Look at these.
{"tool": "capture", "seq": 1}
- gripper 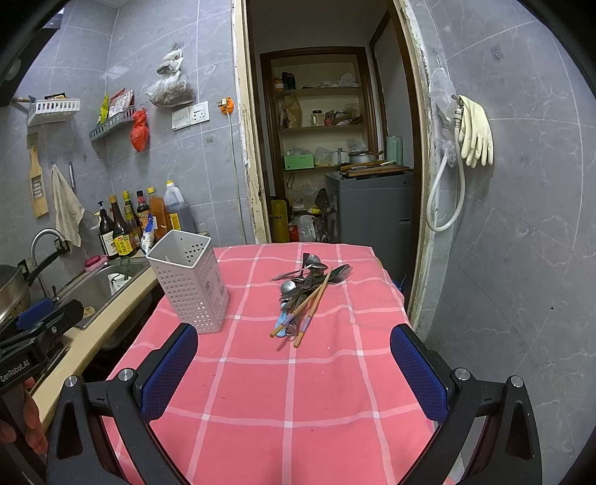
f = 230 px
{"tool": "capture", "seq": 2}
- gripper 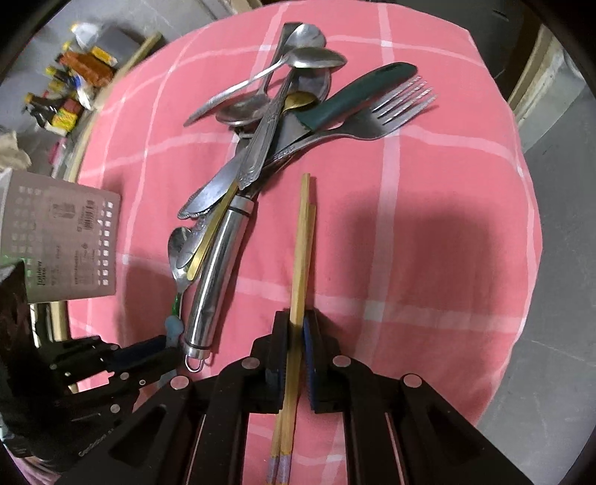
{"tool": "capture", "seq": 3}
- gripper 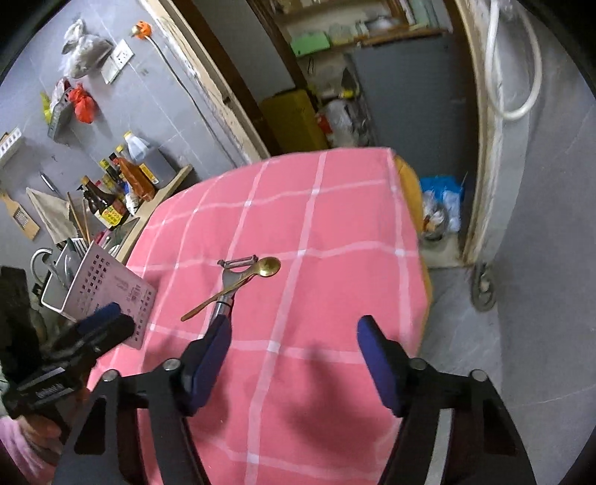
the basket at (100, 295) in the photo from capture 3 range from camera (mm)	218
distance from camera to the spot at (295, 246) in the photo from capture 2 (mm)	111
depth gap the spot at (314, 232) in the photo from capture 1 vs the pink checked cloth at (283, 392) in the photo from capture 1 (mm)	1548
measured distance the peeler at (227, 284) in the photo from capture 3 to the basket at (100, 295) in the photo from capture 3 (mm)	183
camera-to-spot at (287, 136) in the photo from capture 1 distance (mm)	1889
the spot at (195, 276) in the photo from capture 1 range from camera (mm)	314
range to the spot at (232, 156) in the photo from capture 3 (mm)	639
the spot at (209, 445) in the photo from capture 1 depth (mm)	185
